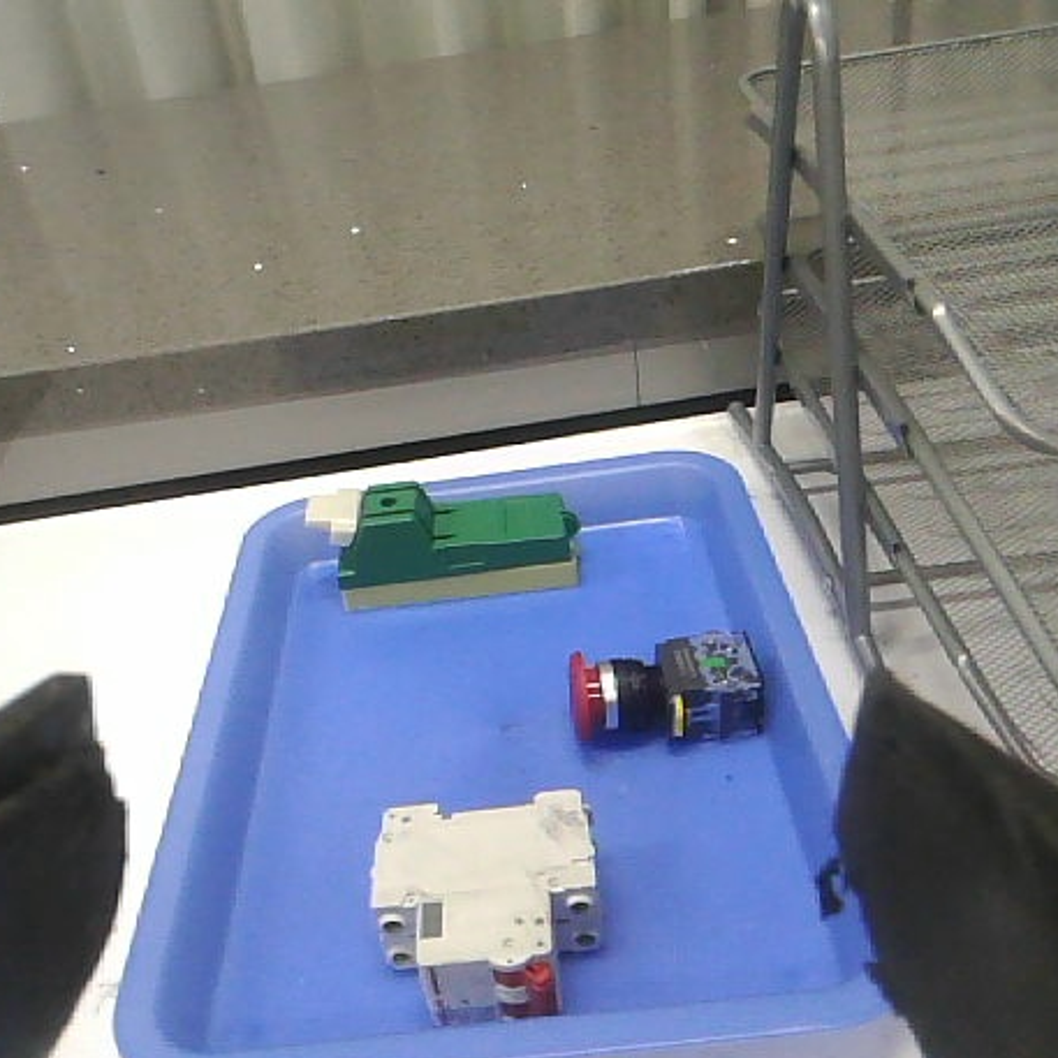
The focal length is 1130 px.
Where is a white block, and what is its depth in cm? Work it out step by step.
Pixel: (485, 885)
Edge pixels: (379, 916), (598, 897)
Span in pixels = sqrt((598 - 379)^2 + (916 - 897)^2) = 220 px
True span ≈ 7.3 cm
Depth = focal length * true span / span in pixels = 1130 * 7.3 / 220 = 37.5 cm
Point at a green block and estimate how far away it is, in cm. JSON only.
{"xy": [454, 549], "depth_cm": 55.2}
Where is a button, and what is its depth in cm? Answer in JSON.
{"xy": [663, 691], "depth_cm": 46.3}
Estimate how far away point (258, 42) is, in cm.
114.7
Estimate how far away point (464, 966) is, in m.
0.36
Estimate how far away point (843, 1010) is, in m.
0.34
